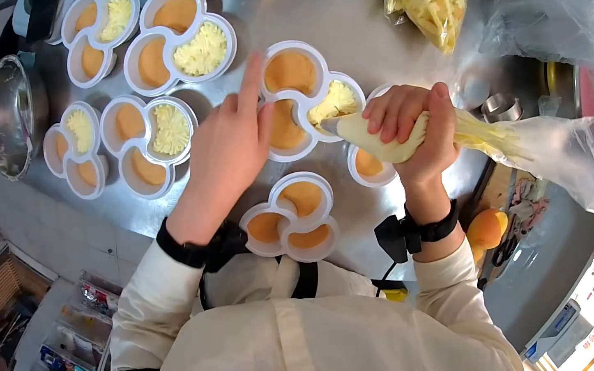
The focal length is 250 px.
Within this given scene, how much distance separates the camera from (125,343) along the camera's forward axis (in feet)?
0.595

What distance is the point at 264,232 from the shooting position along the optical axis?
38.0 centimetres

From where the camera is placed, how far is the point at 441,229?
0.796 ft

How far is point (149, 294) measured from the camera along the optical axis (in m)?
0.224

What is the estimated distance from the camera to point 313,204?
366mm

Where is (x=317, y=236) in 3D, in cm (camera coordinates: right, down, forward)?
(3.2, 8.0, 38.9)

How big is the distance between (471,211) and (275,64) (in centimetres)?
47.0

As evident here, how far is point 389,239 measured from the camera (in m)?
0.252

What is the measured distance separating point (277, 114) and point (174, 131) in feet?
0.442

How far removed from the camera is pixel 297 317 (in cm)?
21.5

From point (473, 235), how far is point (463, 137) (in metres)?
0.367

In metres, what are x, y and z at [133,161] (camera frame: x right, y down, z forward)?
(-0.236, -0.031, 0.307)

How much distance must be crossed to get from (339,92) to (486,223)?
0.388 meters

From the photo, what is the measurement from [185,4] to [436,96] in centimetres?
30.6

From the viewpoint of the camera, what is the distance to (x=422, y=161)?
185 millimetres

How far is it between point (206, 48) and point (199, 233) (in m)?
0.208

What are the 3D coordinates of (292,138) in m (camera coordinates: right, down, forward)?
(-0.006, -0.061, 0.325)

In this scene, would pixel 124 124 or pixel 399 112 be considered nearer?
pixel 399 112

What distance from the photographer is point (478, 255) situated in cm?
47.2

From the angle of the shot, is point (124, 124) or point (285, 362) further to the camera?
point (124, 124)
